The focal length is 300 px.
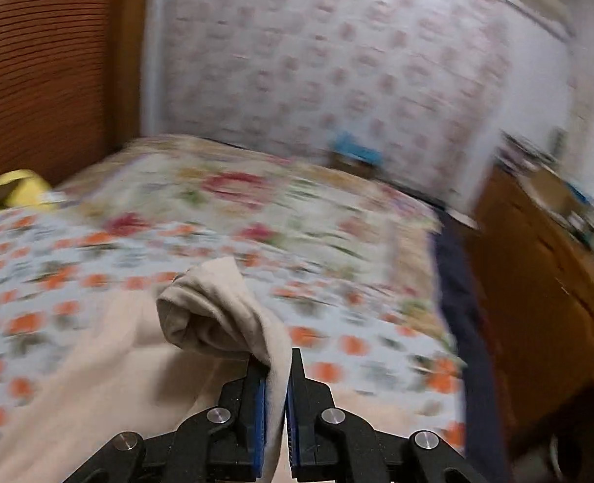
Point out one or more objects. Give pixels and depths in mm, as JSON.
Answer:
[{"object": "floral bedspread", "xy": [277, 197], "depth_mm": 979}, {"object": "pink garment", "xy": [223, 314], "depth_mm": 110}]

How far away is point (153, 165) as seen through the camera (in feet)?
3.350

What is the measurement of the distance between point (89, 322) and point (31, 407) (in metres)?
0.094

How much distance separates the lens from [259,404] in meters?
0.080

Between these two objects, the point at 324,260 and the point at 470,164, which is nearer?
the point at 324,260

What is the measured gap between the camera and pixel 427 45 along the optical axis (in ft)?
4.492

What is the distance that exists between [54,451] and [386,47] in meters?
1.944

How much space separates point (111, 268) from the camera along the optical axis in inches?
10.48

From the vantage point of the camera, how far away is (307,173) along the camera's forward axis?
1.177 metres

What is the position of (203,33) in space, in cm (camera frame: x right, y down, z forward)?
(-54.3, -132.9, 152.6)

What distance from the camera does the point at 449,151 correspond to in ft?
5.442

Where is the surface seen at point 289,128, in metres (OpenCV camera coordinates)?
(-0.038, -0.698, 1.808)

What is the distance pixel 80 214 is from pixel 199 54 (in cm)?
144.0

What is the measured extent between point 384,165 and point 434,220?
0.761 metres

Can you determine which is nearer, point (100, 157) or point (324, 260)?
point (324, 260)

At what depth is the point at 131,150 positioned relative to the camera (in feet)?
3.584

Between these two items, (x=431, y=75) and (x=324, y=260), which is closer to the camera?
(x=324, y=260)

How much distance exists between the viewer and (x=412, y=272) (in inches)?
31.21
